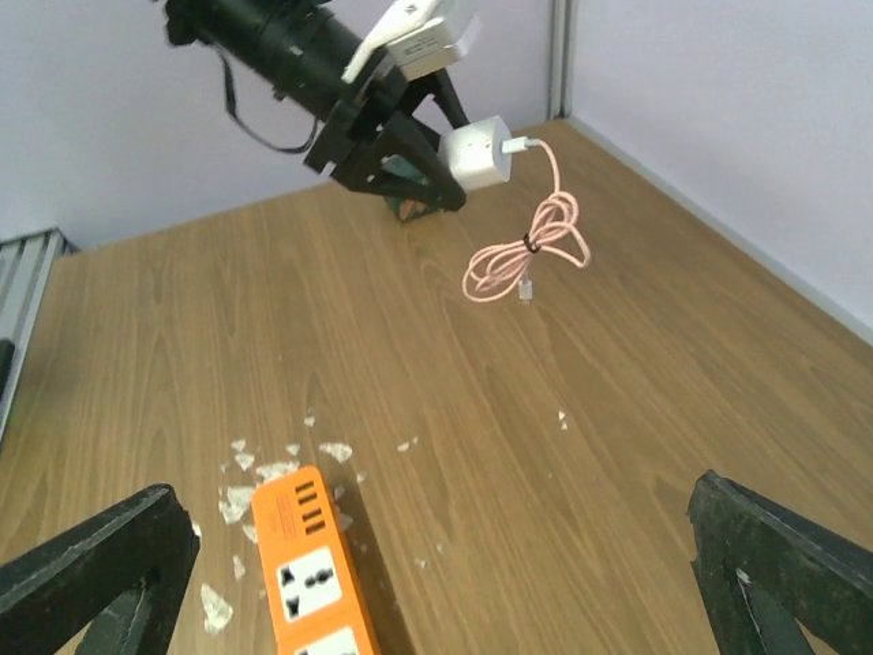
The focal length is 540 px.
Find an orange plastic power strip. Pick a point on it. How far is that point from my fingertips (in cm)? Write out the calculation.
Where the fingertips would meet: pixel (441, 513), depth ≈ 9.6 cm
Orange plastic power strip: pixel (319, 614), depth ≈ 29.9 cm
Forward = object depth - fingertip depth = 29.9 - 9.6 = 20.3 cm
Right of the fingertips ≈ -6.8 cm
Down from the fingertips ≈ 12.8 cm
Distance = √(forward² + right² + down²) = √(20.3² + (-6.8)² + 12.8²) = 24.9 cm
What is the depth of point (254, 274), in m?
0.58
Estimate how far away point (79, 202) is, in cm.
67.8
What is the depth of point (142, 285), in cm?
59.0
